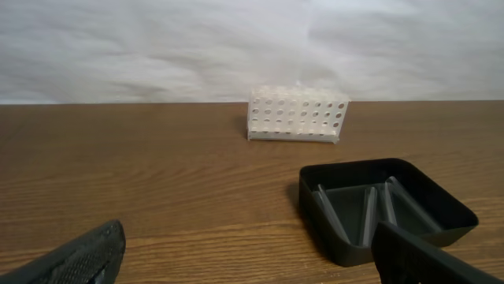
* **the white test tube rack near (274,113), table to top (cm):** 9.1
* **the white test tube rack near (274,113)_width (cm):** 10.0
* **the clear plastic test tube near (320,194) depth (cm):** 36.4
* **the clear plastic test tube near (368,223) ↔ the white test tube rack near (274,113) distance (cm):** 24.1
